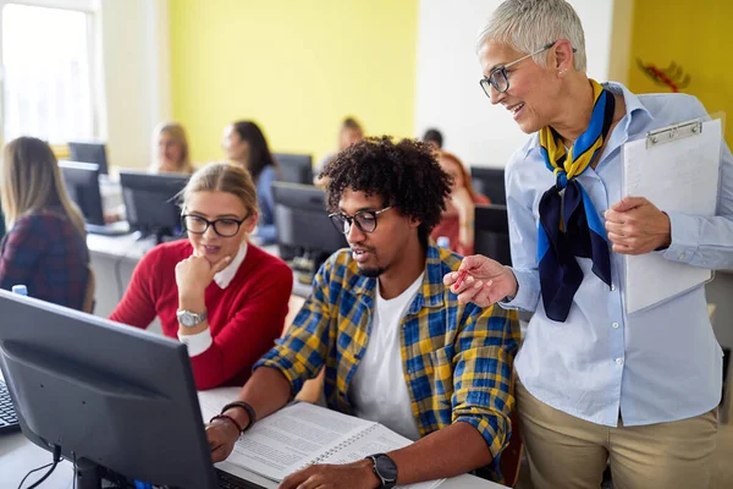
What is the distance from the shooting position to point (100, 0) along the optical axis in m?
6.20

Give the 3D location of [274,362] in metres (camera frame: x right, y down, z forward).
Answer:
(-0.21, 0.26, 1.54)

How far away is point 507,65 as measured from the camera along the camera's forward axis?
119cm

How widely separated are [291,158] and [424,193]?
9.61ft

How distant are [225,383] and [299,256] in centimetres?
133

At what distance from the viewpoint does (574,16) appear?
1.20m

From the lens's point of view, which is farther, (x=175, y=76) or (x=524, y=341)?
(x=175, y=76)

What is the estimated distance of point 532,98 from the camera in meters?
1.19

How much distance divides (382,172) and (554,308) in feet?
1.56

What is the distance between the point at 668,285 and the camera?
116 cm

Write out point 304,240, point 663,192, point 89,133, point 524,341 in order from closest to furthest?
point 663,192 → point 524,341 → point 304,240 → point 89,133

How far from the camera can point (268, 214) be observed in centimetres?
394

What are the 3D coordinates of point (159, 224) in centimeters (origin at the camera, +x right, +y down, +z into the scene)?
(-99, -10, 329)

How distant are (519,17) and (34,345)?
93 centimetres

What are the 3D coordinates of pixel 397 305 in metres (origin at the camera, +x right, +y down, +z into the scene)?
(0.07, 0.13, 1.52)

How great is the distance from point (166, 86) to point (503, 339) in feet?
20.2

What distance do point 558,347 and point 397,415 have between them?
1.36 feet

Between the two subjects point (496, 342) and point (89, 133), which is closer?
point (496, 342)

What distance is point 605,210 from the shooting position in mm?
1191

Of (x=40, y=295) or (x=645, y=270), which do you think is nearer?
(x=645, y=270)

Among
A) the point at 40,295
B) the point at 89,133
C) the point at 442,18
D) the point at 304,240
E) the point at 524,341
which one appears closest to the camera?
the point at 524,341

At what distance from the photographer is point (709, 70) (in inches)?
177

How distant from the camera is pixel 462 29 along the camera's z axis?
193 inches
